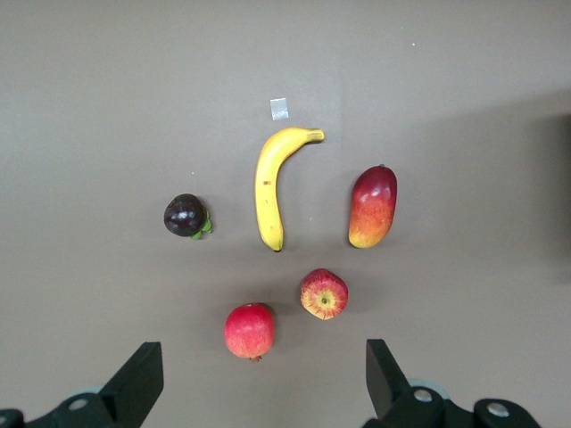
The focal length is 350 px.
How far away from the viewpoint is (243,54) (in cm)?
50.1

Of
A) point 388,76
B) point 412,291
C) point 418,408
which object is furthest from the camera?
point 412,291

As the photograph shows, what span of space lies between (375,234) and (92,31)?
503mm

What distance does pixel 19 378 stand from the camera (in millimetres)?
583

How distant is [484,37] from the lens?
492mm

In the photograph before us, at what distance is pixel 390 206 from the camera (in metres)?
0.472

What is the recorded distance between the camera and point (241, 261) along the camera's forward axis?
54.7 centimetres

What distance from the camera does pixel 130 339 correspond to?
569 mm

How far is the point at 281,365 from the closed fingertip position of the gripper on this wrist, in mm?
446

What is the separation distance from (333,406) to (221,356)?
0.207 meters

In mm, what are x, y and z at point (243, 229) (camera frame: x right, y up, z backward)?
(-70, -18, -539)

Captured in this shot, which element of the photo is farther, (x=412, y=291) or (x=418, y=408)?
(x=412, y=291)

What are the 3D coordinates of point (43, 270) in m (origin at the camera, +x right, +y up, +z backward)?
(-0.396, -0.085, -0.554)

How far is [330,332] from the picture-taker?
0.561 metres

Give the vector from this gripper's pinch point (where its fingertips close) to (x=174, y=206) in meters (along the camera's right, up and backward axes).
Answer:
(-0.150, 0.078, -0.323)

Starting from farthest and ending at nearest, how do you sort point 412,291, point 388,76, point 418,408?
point 412,291
point 388,76
point 418,408

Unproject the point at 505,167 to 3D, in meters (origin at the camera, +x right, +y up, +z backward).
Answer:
(0.327, 0.077, -0.517)

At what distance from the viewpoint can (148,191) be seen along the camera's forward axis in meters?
0.533

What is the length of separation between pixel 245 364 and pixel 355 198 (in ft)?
1.078

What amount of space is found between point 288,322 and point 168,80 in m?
0.416

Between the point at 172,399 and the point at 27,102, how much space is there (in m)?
0.526

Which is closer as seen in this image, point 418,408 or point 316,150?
point 418,408

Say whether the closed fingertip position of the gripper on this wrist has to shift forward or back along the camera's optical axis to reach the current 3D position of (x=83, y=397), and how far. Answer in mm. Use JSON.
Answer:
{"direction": "back", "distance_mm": 58}

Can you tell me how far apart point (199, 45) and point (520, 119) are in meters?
0.485

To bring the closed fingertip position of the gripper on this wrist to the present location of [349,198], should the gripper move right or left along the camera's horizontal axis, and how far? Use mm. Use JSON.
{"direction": "right", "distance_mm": 103}

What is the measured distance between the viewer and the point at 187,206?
1.596 feet

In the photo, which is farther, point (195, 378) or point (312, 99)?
point (195, 378)
